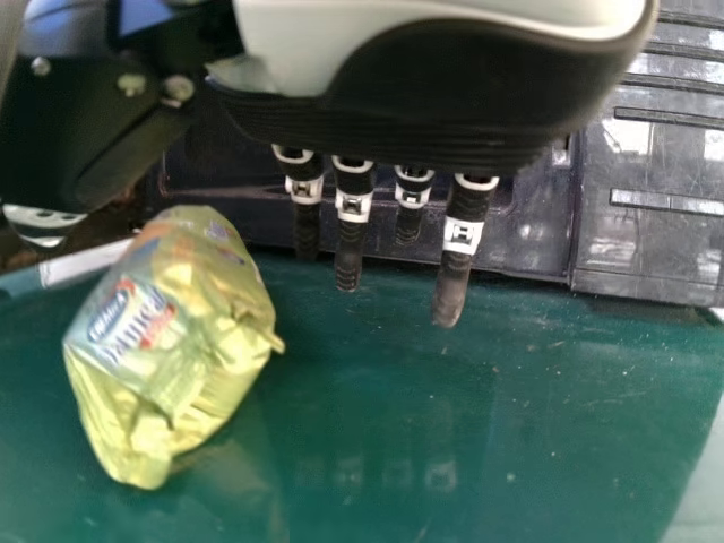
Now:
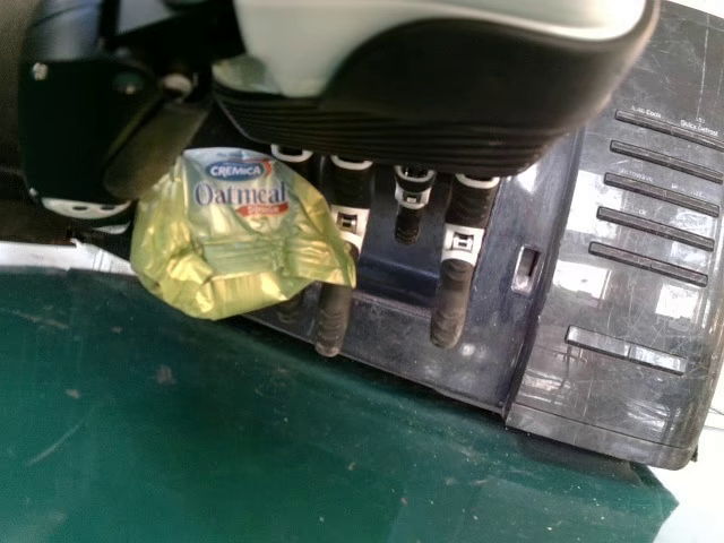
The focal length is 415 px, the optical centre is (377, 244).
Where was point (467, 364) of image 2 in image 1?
[526, 244]
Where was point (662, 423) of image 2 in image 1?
[715, 266]
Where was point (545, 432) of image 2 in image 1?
[609, 291]
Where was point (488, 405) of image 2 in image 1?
[553, 277]
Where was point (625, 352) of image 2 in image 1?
[666, 204]
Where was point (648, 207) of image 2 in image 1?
[661, 64]
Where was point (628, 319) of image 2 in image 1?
[664, 173]
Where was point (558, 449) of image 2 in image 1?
[625, 306]
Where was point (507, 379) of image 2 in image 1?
[565, 250]
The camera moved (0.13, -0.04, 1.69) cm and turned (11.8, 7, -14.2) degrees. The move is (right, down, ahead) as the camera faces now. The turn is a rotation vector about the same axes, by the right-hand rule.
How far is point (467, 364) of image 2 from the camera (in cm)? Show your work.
In image 1: (526, 244)
Lens distortion: small
With the camera's turn undone = (526, 244) rotated by (-11.8, -7, 14.2) degrees = (460, 359)
Disparity in x = 460 − 467 = -7 px, too small to triangulate
Estimated depth ≈ 20.7 cm
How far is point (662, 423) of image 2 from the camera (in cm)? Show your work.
In image 1: (715, 266)
Lens distortion: too large to triangulate
Estimated depth ≈ 14.4 cm
